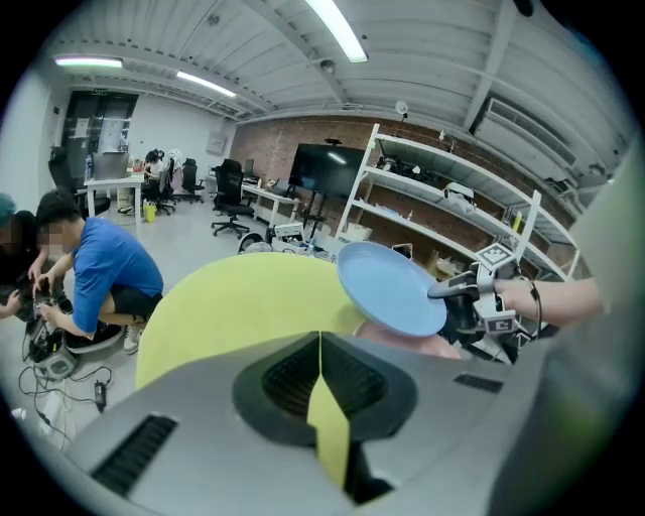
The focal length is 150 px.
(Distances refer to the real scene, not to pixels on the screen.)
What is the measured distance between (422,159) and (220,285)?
2261 mm

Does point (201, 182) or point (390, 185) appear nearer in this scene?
point (390, 185)

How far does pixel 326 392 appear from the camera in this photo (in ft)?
0.510

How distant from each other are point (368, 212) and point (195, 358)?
2.401m

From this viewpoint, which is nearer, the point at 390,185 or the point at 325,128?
the point at 390,185

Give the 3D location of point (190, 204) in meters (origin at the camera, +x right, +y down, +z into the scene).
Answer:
(-3.242, -1.354, 3.036)

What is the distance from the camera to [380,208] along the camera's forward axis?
160.5 centimetres

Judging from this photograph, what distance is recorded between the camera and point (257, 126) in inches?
123.59

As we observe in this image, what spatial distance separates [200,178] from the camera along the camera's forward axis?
3.531 m

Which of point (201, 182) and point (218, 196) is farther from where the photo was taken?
point (201, 182)

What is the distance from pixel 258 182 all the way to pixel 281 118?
1692mm

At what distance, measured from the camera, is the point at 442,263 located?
1.323m

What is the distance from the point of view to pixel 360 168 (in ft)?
5.182

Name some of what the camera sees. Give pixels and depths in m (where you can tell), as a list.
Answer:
- blue plate (389,286)
- pink plate (423,343): 0.249 m

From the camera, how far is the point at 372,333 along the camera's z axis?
0.240m

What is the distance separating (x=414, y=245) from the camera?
1.938m

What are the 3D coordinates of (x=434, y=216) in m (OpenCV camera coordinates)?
(1.570, -0.568, 1.750)

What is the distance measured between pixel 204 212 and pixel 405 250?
12.581 feet
